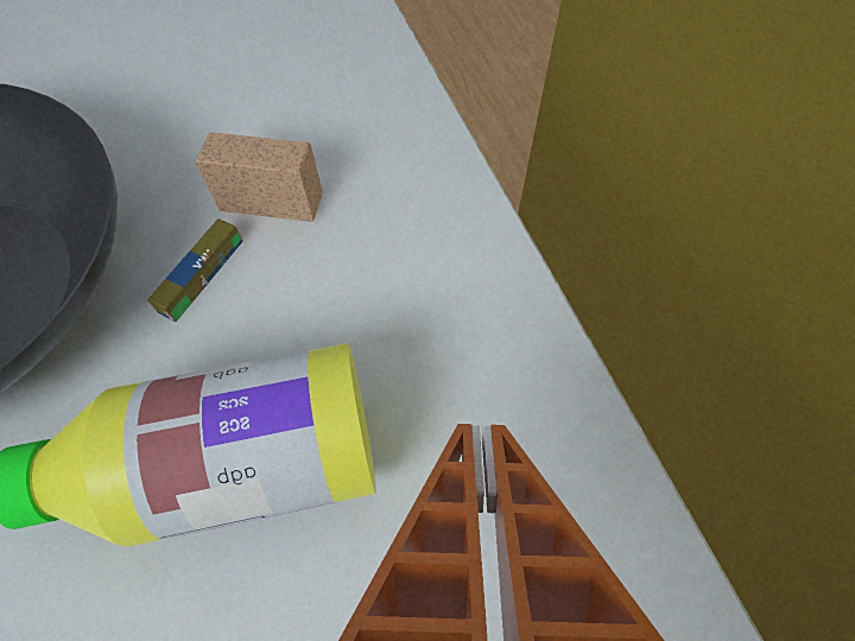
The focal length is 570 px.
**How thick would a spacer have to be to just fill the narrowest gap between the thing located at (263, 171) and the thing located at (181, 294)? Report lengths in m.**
0.014 m

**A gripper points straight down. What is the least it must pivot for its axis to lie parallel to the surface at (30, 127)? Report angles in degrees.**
36 degrees

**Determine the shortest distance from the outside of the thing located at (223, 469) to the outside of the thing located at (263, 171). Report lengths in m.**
0.095 m

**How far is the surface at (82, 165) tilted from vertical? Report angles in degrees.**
42 degrees

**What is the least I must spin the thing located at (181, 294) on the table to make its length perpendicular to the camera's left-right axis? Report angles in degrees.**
28 degrees

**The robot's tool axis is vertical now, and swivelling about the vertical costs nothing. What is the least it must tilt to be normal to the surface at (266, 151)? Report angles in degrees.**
0 degrees

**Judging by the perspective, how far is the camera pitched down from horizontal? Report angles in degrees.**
61 degrees

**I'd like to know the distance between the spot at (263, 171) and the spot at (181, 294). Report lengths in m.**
0.071 m

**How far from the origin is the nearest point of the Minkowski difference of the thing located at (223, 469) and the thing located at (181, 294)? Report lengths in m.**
0.049 m

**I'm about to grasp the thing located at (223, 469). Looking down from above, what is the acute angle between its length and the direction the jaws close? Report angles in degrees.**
14 degrees

